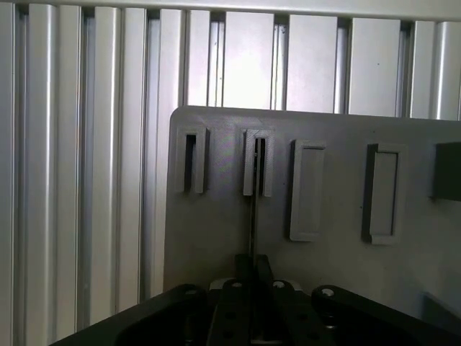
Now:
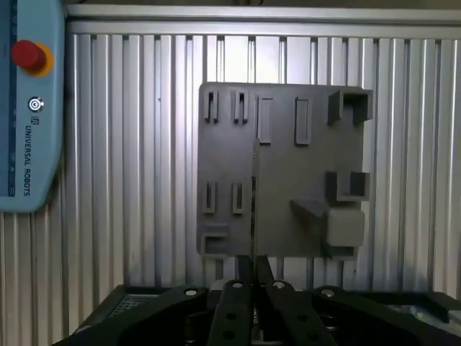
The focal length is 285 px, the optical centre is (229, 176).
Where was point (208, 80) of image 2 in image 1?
[191, 102]
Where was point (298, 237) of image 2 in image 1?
out of view
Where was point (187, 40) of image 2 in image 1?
[150, 17]
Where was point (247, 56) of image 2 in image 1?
[271, 55]
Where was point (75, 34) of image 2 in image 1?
out of view
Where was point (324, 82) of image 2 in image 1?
[425, 112]
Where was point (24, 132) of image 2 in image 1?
out of view
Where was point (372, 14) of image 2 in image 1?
out of view
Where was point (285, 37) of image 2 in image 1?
[349, 18]
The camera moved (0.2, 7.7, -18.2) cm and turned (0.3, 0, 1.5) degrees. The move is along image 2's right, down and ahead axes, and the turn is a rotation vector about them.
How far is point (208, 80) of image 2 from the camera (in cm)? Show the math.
Same point in image 1: (191, 102)
Lens distortion: small
With the camera's turn undone = (191, 102) rotated by (-0.3, 0, -1.5) degrees = (189, 105)
Disparity in y = 105 − 80 = 25 px
Pixels from centre = 105 − 176 = -71 px
Depth = (focal length × move down − pixels from centre × move ahead) / disparity = (285 × 7.7 − (-71) × (-18.2)) / 25 = (2194.5 − 1292.2) / 25 = 902.3 / 25 = 36.1 cm
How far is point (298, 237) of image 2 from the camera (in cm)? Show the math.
Same point in image 1: out of view, so can't triangulate
Depth by eye ≈ 35.8 cm
